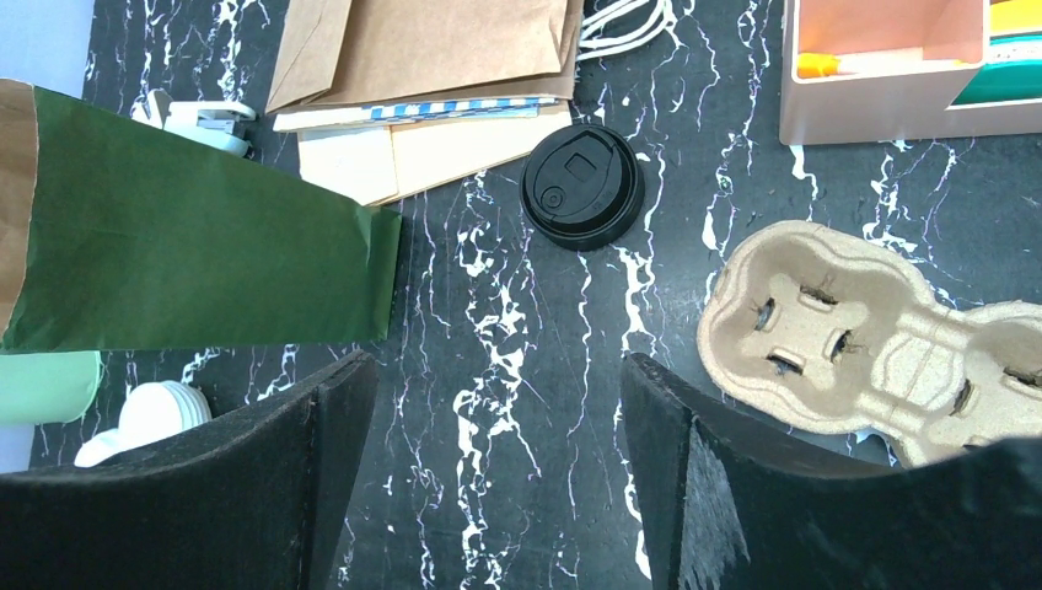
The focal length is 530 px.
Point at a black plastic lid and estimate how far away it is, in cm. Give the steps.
Pixel: (580, 177)
Opposite edges: (554, 132), (609, 242)
Size in pixels = √((609 − 554)² + (242 − 132)²) = 123 px
True size ≈ 8.8 cm
Depth = focal length × true size / size in pixels = 530 × 8.8 / 123 = 37.9 cm
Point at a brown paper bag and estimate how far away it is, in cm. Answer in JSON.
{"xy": [370, 49], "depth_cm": 46.0}
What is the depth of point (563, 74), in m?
0.395
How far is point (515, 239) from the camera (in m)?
0.428
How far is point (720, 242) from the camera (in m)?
0.371
